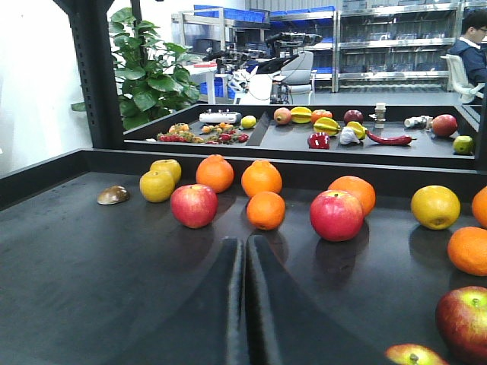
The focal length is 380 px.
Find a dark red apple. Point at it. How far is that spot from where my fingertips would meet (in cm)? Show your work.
Where the fingertips would meet: at (243, 265), depth: about 12.0 cm
Dark red apple: at (335, 212), depth: about 65.9 cm
Ahead = object depth - fingertip depth = 65.9 - 12.0 = 53.9 cm
Right of the fingertips: about 16.2 cm
Down from the fingertips: about 4.1 cm
Straight-line distance = sqrt(ahead^2 + right^2 + down^2) = sqrt(53.9^2 + 16.2^2 + 4.1^2) = 56.4 cm
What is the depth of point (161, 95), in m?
2.542
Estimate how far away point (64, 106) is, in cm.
257.9
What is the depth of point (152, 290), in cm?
58.2
